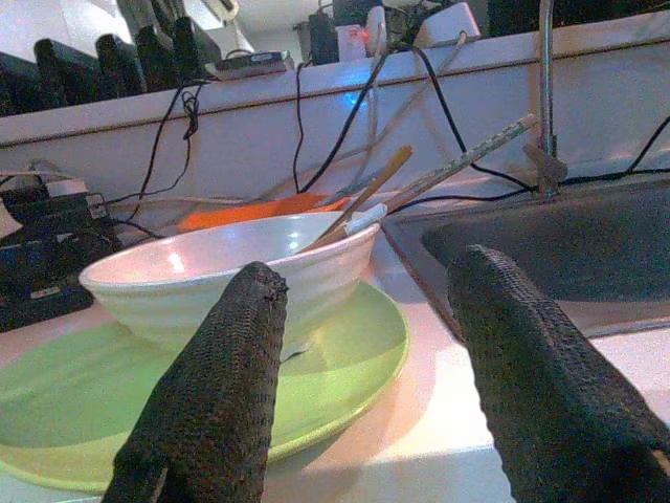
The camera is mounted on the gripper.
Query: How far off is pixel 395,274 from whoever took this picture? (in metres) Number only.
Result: 0.381
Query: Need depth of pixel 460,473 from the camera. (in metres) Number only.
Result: 0.158
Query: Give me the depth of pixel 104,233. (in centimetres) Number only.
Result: 59.6
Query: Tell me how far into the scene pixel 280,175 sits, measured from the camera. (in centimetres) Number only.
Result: 62.9
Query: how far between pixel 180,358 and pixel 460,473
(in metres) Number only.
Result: 0.131
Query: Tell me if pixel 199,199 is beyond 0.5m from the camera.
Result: Yep.
